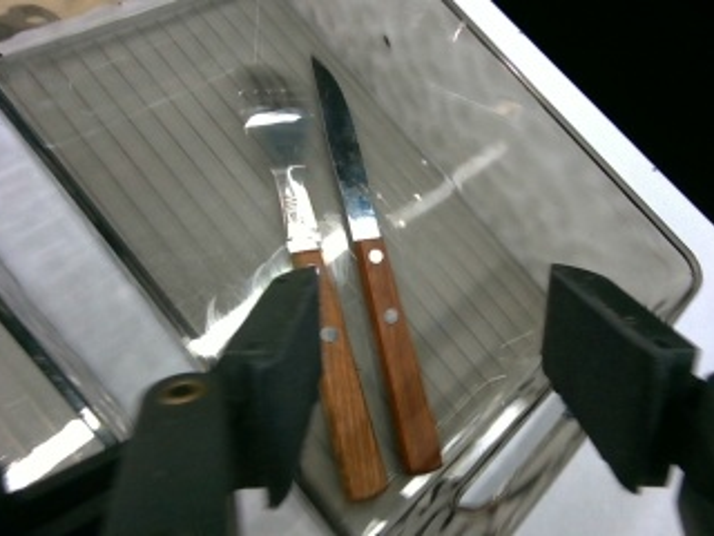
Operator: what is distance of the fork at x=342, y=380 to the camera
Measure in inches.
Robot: 7.8 in from the camera.
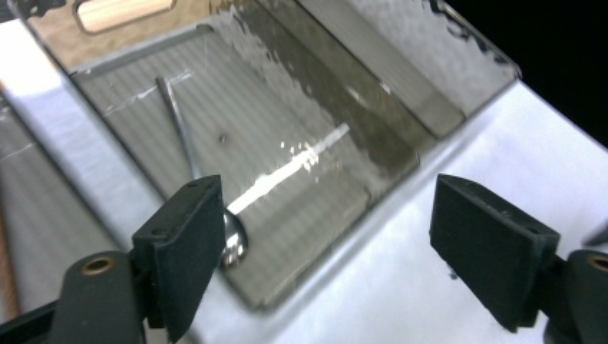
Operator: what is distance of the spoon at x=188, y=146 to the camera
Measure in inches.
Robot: 10.5 in from the camera.
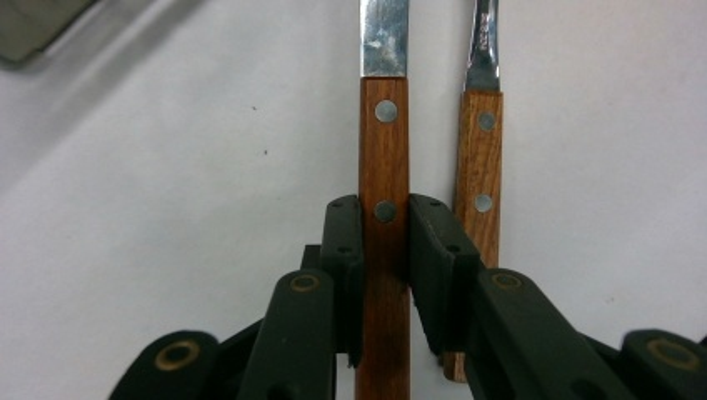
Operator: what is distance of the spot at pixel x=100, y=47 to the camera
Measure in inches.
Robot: 4.8 in from the camera.
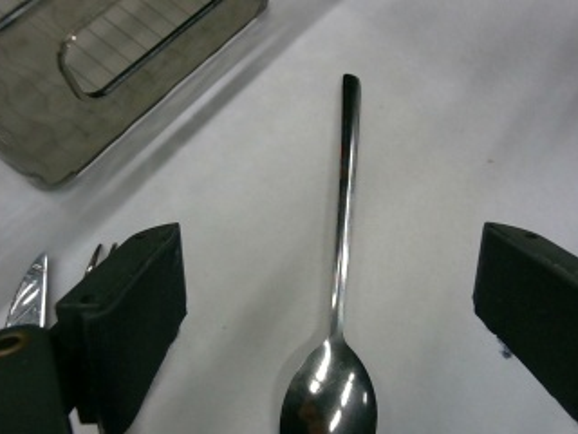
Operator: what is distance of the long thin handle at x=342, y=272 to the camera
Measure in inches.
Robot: 6.8 in from the camera.
